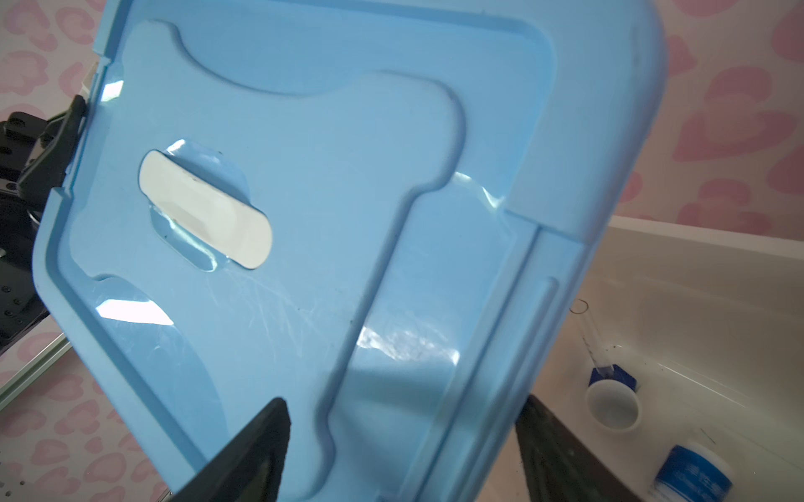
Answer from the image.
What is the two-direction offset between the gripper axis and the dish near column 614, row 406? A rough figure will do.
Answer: 21 cm to the right / 16 cm down
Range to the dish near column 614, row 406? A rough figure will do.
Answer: about 28 cm
